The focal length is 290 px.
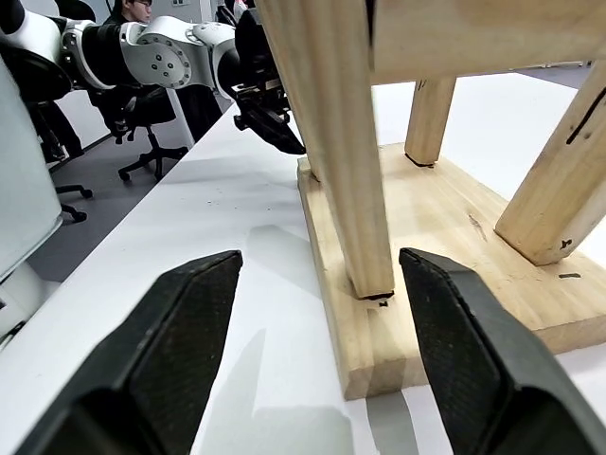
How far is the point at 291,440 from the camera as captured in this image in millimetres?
116

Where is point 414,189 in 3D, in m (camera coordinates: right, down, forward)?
(0.081, -0.043, 0.236)

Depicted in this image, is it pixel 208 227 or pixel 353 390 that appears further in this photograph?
pixel 208 227

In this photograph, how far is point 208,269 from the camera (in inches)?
3.08

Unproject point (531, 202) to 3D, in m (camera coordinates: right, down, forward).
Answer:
(0.111, -0.020, 0.148)

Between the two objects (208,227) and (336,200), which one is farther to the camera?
(208,227)

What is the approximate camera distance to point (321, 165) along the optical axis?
0.297ft

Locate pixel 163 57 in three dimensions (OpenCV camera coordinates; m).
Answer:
(-0.160, -0.192, 0.301)

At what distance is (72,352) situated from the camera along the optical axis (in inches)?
6.13

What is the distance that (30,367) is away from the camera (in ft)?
0.484

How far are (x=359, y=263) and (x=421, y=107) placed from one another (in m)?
0.191

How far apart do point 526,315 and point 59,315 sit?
0.845 ft

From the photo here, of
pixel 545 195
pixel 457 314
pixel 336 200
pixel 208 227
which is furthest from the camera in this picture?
pixel 208 227

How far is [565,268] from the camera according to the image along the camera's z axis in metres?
0.148

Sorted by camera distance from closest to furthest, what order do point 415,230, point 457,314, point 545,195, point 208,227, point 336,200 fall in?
point 457,314, point 336,200, point 545,195, point 415,230, point 208,227

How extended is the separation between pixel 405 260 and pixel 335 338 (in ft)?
0.187

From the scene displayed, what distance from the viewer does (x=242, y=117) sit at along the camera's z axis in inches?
11.58

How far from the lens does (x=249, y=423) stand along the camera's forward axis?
123 mm

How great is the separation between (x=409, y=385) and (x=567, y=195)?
112 mm

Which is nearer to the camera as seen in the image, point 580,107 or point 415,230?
point 580,107

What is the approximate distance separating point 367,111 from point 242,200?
233mm

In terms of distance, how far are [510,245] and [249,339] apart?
158 millimetres

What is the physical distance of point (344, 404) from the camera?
0.410 ft
